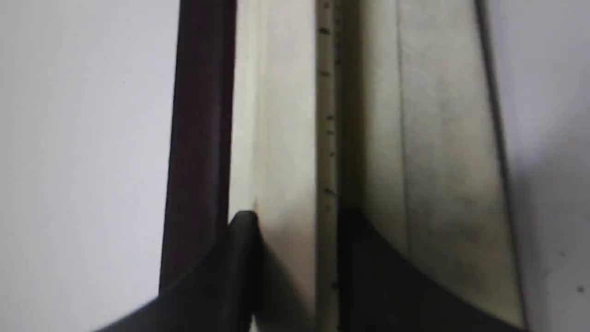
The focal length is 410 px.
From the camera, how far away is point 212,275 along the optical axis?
8.1cm

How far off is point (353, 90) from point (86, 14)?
0.516ft

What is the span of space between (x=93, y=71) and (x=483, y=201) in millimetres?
192

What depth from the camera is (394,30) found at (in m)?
0.126

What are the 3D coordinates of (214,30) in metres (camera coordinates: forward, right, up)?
(0.147, -0.027, 0.040)

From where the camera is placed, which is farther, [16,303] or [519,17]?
[16,303]

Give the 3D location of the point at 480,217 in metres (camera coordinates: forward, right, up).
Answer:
(0.114, 0.052, -0.021)

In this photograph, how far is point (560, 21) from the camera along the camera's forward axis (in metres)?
0.094

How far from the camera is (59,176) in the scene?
0.253 metres

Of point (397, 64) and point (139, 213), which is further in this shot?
point (139, 213)

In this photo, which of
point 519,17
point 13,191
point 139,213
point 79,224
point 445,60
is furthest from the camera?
point 13,191

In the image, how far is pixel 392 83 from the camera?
0.412 ft

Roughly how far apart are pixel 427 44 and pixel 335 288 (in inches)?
2.89

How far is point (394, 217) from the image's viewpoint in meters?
0.119

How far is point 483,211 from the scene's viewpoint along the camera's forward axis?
0.374 ft

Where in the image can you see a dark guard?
[200,139]

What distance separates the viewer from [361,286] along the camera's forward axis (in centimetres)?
8.6

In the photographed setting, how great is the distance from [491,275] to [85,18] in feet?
0.703
